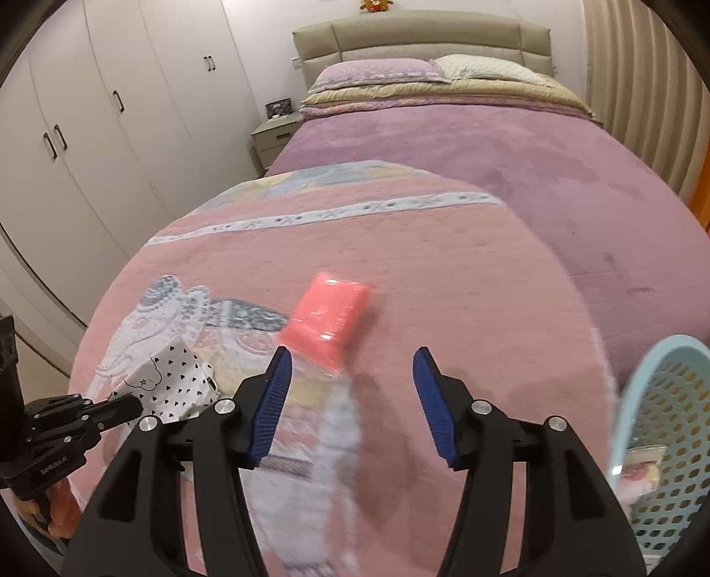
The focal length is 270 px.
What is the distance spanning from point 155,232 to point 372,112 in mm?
1197

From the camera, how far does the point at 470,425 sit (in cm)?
7.0

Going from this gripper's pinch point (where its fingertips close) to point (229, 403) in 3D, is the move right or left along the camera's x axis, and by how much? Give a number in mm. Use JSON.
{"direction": "left", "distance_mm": 41}

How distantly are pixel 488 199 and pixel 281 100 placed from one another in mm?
2266

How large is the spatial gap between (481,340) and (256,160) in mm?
2259

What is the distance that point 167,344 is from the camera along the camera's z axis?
6.28 inches

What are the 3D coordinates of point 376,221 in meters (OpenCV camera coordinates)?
(0.019, -0.059, 0.233)

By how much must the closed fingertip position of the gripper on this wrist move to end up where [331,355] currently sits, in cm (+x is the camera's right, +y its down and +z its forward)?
(-1.5, 0.3, 3.0)

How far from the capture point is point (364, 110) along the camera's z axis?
1158 mm

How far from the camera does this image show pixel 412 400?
0.464 feet

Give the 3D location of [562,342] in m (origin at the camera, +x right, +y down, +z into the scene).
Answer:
(0.133, 0.034, 0.135)

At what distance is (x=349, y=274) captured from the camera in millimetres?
205

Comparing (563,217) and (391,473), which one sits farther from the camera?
(563,217)

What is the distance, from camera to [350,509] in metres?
0.110

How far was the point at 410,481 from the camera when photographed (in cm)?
11.4

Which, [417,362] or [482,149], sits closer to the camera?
[417,362]

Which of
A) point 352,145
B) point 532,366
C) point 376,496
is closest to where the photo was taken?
point 376,496

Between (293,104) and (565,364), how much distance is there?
240.4cm

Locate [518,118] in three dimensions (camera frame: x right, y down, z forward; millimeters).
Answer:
(740, -772, 896)

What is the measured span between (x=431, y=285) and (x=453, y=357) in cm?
5.4

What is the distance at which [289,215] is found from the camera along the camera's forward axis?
26.9cm

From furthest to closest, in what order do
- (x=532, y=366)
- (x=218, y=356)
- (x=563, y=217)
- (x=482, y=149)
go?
(x=482, y=149) > (x=563, y=217) > (x=218, y=356) > (x=532, y=366)

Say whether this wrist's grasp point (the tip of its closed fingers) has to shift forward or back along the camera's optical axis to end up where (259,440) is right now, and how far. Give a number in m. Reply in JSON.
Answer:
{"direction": "back", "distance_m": 0.060}

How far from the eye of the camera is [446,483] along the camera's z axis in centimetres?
10.9

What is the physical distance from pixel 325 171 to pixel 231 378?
0.264 m

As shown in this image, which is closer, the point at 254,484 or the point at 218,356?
the point at 254,484

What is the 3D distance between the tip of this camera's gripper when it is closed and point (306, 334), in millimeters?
46
